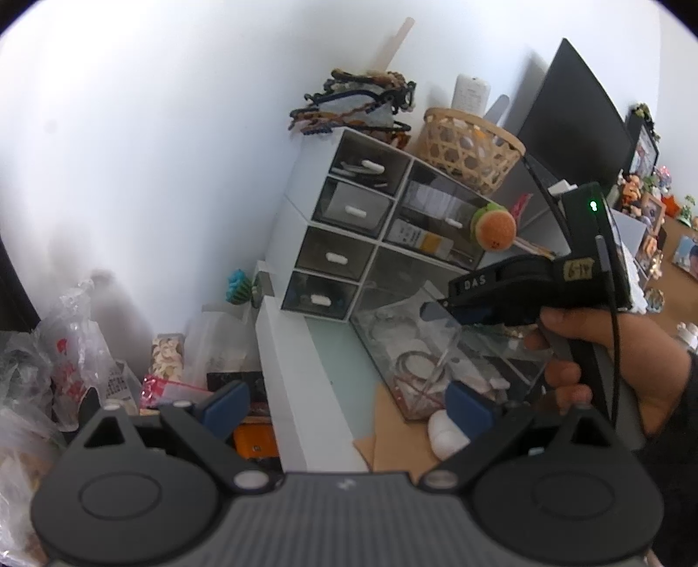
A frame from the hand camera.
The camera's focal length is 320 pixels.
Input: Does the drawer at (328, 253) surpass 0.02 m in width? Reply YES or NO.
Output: YES
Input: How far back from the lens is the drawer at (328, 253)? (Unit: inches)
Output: 11.8 in
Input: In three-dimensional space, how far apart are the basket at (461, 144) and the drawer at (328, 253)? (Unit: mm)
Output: 171 mm
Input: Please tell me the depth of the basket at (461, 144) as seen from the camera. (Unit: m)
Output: 0.273 m
